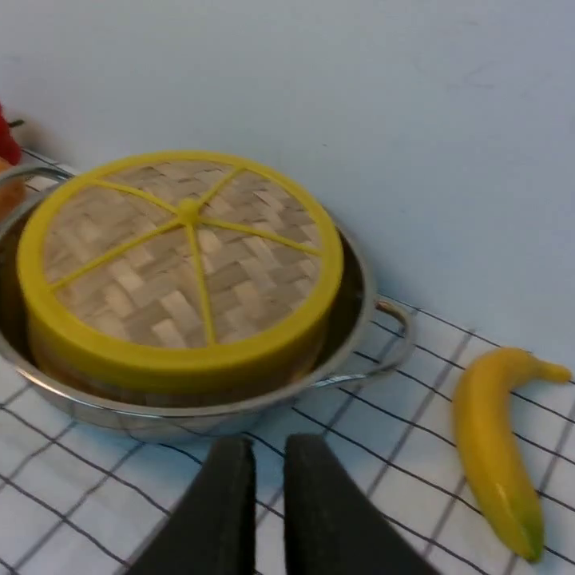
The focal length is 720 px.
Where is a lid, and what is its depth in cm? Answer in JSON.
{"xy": [180, 248], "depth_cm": 47.2}
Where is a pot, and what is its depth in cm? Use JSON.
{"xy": [145, 422], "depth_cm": 42.9}
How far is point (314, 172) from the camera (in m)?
0.586
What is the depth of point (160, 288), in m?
0.454
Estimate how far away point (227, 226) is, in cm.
48.7
